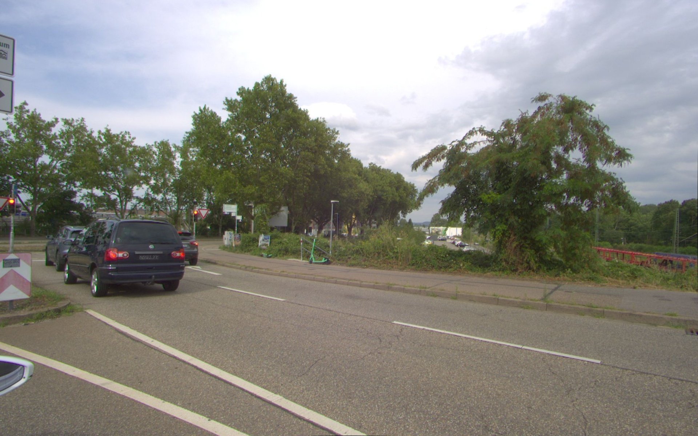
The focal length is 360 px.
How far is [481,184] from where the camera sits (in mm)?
12886

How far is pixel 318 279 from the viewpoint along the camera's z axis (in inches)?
472

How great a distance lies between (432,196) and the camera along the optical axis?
1314 centimetres

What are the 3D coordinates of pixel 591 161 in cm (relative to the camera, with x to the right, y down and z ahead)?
(615, -153, 906)

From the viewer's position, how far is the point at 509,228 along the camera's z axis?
39.1ft

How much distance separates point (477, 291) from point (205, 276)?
8.85 meters

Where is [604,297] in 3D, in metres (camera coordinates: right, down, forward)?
(5.89, 1.62, 8.25)

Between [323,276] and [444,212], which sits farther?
[444,212]

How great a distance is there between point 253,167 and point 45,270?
3177 centimetres

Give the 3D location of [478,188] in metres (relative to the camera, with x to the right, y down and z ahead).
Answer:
(4.59, -1.24, 12.69)

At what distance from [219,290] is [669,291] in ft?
37.0

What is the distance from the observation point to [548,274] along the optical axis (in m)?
11.9

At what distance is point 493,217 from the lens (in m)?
12.3

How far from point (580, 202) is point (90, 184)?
50510mm

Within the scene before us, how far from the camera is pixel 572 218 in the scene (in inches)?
457

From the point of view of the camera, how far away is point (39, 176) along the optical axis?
3985 centimetres

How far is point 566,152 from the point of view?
11282 millimetres

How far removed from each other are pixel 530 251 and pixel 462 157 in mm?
3723

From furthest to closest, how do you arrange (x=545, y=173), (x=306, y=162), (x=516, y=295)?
(x=306, y=162) → (x=545, y=173) → (x=516, y=295)

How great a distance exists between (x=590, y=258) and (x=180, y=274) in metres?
11.7

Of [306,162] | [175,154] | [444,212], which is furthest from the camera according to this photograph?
[175,154]

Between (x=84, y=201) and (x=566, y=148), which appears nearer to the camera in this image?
(x=566, y=148)

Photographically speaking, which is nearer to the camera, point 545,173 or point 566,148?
point 545,173
